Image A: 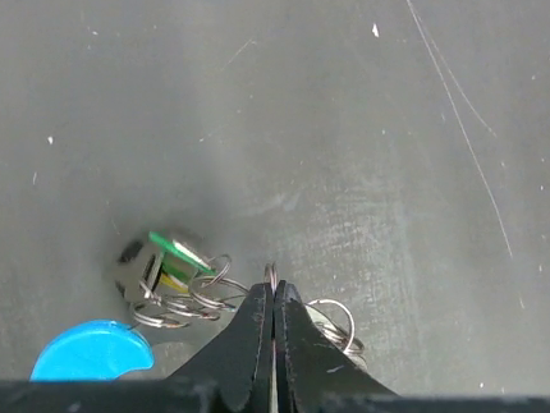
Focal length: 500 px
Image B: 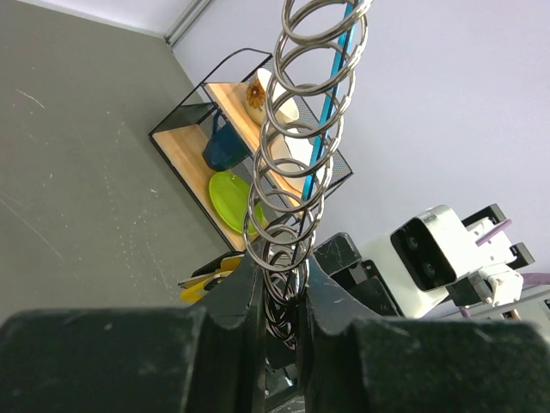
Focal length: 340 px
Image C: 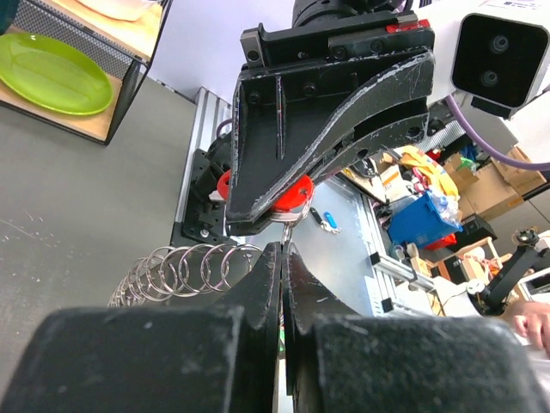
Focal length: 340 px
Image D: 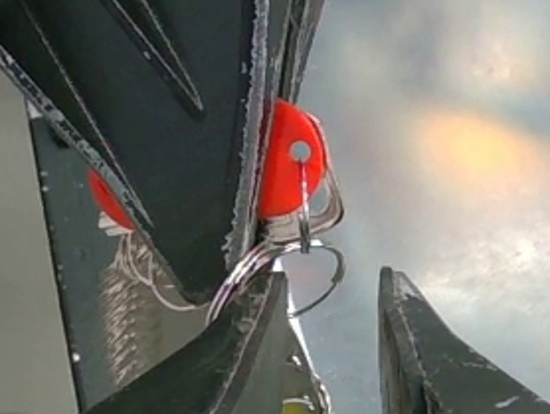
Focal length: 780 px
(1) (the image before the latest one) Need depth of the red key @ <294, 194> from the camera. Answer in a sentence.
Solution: The camera is separated from the red key @ <294, 194> by 15.2 cm.
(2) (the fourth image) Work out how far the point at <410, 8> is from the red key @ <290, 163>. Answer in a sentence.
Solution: Going straight from the point at <410, 8> to the red key @ <290, 163> covers 51.7 cm.
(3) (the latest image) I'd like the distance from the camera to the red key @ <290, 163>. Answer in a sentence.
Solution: The red key @ <290, 163> sits 14.1 cm from the camera.
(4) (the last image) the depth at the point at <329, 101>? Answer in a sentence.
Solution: The z-distance from the camera to the point at <329, 101> is 54.7 cm.
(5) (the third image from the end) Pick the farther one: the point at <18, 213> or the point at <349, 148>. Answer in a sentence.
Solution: Checking the point at <18, 213> against the point at <349, 148>, the farther from the camera turns out to be the point at <349, 148>.
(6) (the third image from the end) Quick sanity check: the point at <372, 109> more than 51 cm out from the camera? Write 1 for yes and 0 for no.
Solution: 1
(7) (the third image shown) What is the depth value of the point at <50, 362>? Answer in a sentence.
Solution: Looking through the camera, the point at <50, 362> is about 3.1 cm away.
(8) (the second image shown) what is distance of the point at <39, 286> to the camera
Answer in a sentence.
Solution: The depth of the point at <39, 286> is 38.1 cm.
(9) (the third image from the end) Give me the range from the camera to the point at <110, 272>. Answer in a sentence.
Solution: The distance from the camera to the point at <110, 272> is 45.5 cm.
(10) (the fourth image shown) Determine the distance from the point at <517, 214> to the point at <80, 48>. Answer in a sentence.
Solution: The estimated distance from the point at <80, 48> to the point at <517, 214> is 46.4 cm.
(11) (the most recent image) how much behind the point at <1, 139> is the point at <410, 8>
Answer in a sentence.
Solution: The point at <410, 8> is farther from the camera than the point at <1, 139> by 16.1 cm.
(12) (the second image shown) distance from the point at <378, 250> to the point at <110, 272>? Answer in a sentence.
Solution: Measured point to point, the point at <378, 250> and the point at <110, 272> are 38.1 cm apart.
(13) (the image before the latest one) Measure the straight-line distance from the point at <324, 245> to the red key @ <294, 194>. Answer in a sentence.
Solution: Measured in 3D, the distance from the point at <324, 245> to the red key @ <294, 194> is 60.5 cm.
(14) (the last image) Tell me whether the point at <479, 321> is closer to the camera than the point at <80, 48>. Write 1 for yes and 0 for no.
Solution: 0
